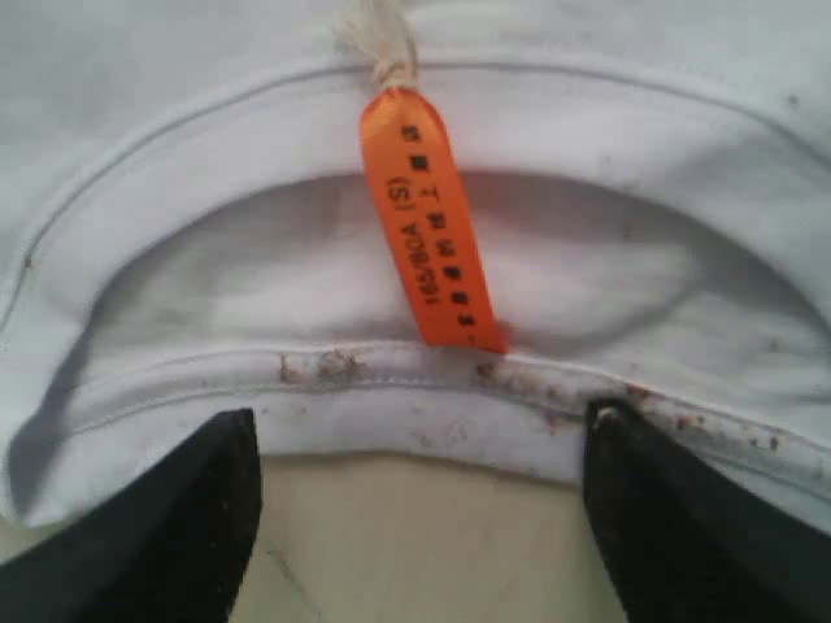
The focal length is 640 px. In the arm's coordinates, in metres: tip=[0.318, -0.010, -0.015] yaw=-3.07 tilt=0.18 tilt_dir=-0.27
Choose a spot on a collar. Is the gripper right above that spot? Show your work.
Collar: pixel (388, 391)
Going straight down, the gripper lands at: (427, 433)
Error right in the picture ≈ -0.007 m
Error up in the picture ≈ 0.009 m
Picture right, in the arm's axes = (cos(yaw), sin(yaw)) = (cos(-3.07), sin(-3.07)) = (-0.997, -0.072)
Picture up, in the arm's axes = (-sin(yaw), cos(yaw)) = (0.072, -0.997)
Move = error right × picture right + error up × picture up = -0.007 × (-0.997, -0.072) + 0.009 × (0.072, -0.997) = (0.008, -0.008) m
Target = tip + move = (0.318, -0.010) + (0.008, -0.008) = (0.326, -0.018) m
Distance to move = √(0.008² + (-0.008)²) = 0.011 m
Lined up (within 0.02 m)? 0.011 < 0.02, so yes
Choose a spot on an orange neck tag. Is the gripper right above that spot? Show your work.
Orange neck tag: pixel (429, 221)
Going straight down, the gripper lands at: (427, 433)
Error right in the picture ≈ 0.001 m
Error up in the picture ≈ 0.045 m
Picture right, in the arm's axes = (cos(yaw), sin(yaw)) = (cos(-3.07), sin(-3.07)) = (-0.997, -0.072)
Picture up, in the arm's axes = (-sin(yaw), cos(yaw)) = (0.072, -0.997)
Move = error right × picture right + error up × picture up = 0.001 × (-0.997, -0.072) + 0.045 × (0.072, -0.997) = (0.002, -0.045) m
Target = tip + move = (0.318, -0.010) + (0.002, -0.045) = (0.320, -0.055) m
Distance to move = √(0.002² + (-0.045)²) = 0.045 m
Lined up (within 0.02 m)? 0.045 ≥ 0.02, so no
